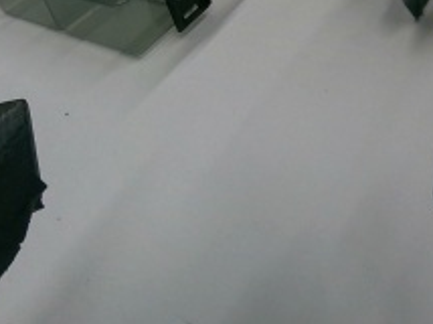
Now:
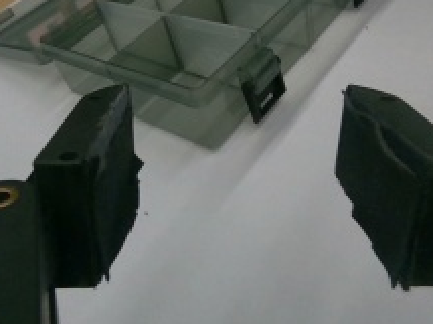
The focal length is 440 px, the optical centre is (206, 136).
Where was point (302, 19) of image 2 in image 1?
out of view
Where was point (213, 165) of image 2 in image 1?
[135, 72]
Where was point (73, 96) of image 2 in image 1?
[6, 19]
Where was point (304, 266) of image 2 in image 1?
[211, 149]
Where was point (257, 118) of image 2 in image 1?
[181, 27]
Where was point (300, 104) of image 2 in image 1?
[225, 16]
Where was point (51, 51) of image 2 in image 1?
out of view
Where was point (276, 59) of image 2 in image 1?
out of view
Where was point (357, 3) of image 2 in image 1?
out of view
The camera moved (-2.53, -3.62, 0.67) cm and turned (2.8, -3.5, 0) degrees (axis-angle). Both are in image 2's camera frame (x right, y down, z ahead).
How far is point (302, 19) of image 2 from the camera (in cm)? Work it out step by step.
In image 1: out of view, so can't triangulate
Depth by eye ≈ 24.6 cm
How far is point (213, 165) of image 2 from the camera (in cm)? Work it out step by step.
In image 1: (135, 72)
Lens distortion: small
With the camera's turn undone = (135, 72) rotated by (-2.8, 3.5, 0) degrees = (163, 94)
Disparity in y = 94 - 165 = -71 px
Pixels from centre = 94 - 136 = -42 px
Depth = (focal length × move down - pixels from centre × move ahead) / disparity = (440 × (-3.62) - (-42) × 0.67) / (-71) = (-1592.8 - (-28.14)) / (-71) = -1564.66 / (-71) = 22.0 cm
